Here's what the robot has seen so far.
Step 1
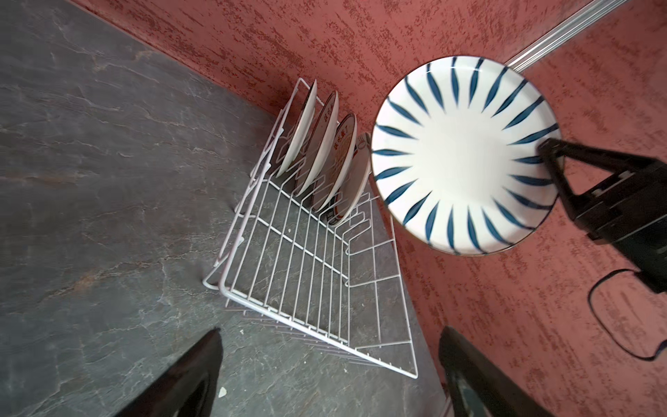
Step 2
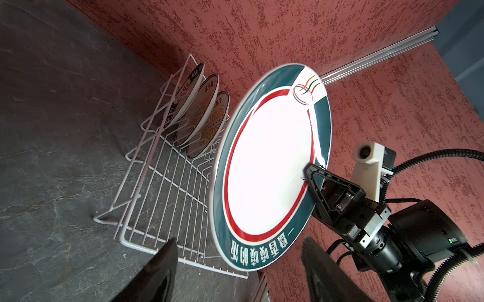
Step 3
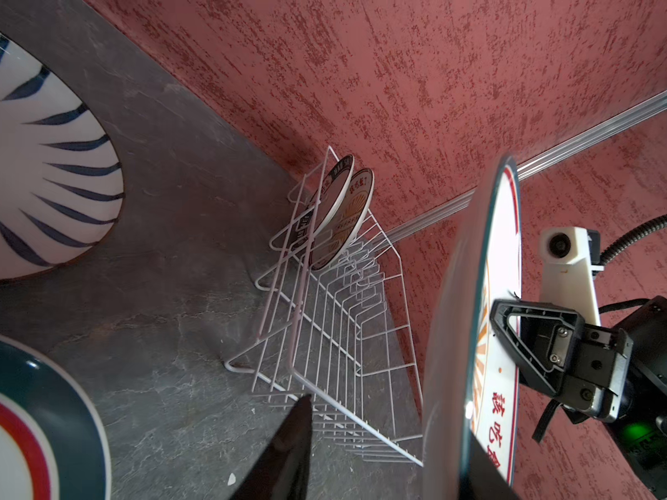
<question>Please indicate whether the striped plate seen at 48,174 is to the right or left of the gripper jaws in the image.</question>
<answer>Left.</answer>
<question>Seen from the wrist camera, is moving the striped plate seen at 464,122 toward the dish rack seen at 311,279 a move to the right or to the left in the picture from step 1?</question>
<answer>Left.</answer>
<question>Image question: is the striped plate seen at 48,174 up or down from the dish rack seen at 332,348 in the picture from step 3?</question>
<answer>Up.</answer>
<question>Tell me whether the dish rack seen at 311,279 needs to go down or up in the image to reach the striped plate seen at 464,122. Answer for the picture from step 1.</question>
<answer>Up.</answer>
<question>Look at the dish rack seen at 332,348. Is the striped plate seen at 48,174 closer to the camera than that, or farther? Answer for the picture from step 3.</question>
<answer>Closer.</answer>
